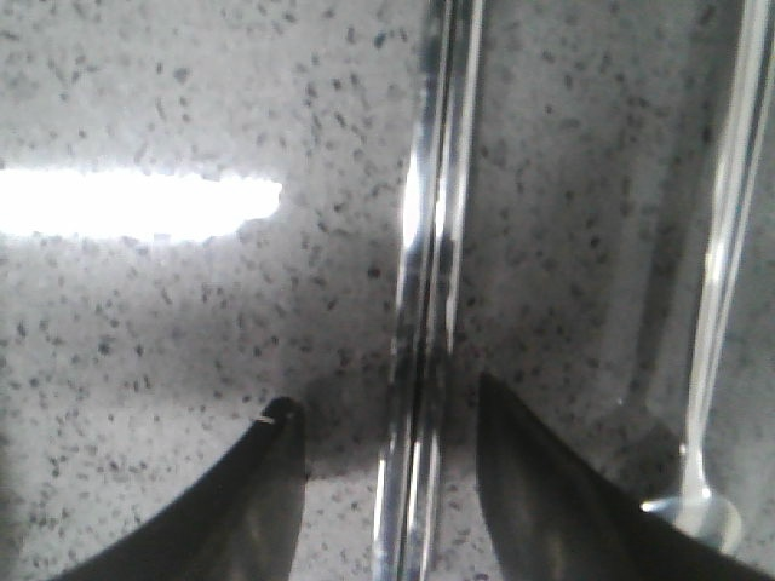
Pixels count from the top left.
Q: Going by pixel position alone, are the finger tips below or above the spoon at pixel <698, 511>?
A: above
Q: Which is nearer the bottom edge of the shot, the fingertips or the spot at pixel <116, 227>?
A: the fingertips
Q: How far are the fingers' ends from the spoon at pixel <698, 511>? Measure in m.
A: 0.078
